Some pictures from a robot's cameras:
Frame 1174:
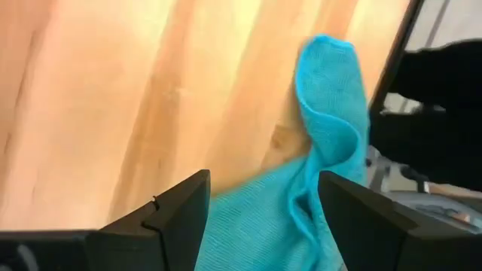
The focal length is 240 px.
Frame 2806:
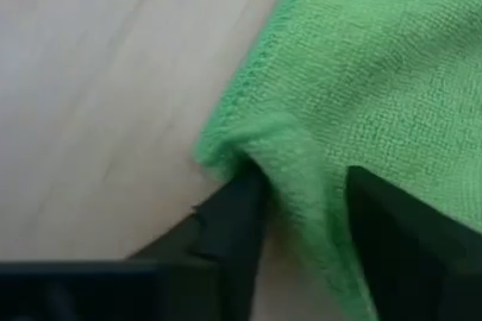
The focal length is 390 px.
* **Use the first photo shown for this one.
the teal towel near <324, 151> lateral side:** Right.
